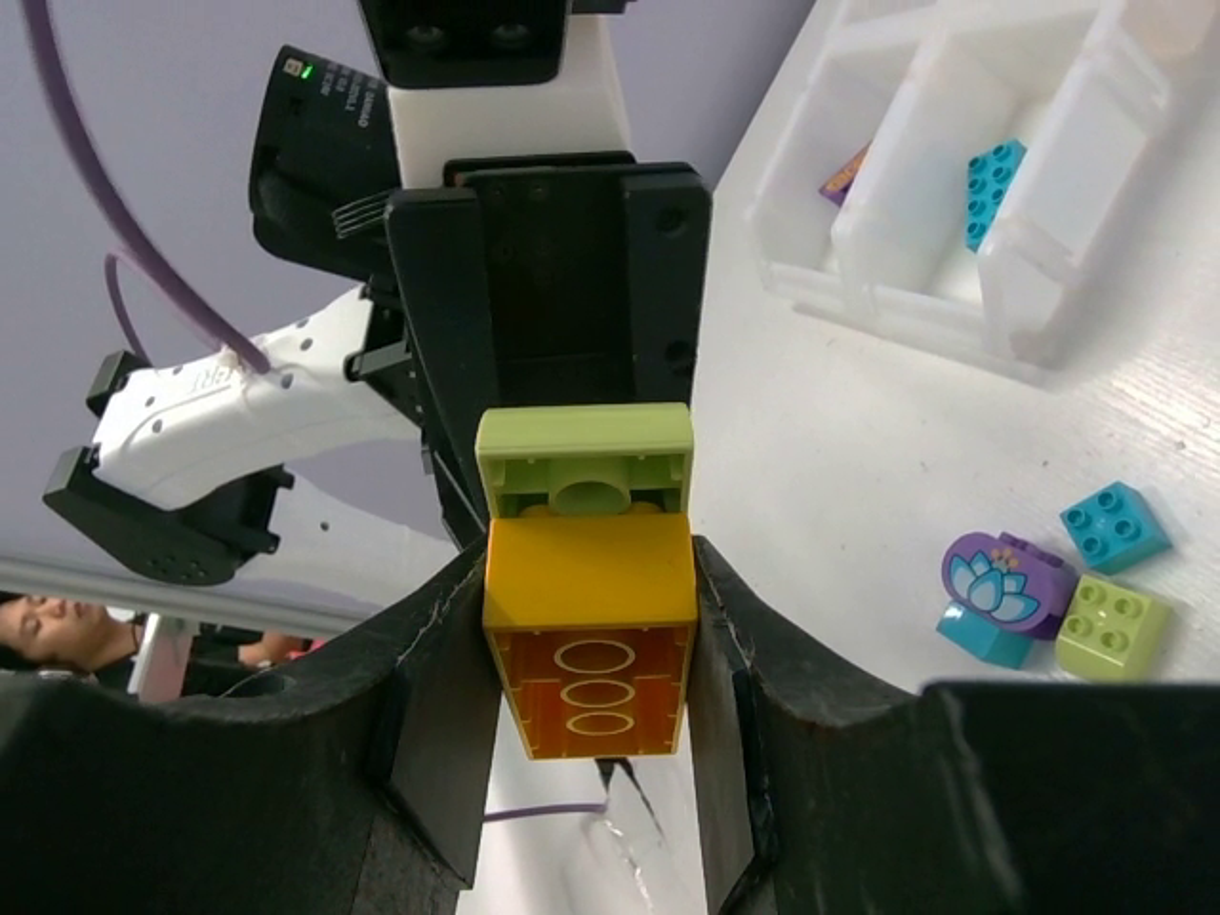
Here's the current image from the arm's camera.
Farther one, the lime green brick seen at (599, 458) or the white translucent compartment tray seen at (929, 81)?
white translucent compartment tray
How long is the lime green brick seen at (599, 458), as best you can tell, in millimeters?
32
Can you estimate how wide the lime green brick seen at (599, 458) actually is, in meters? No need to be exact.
0.02
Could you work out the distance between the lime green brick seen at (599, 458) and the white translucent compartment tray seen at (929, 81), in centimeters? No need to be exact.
45
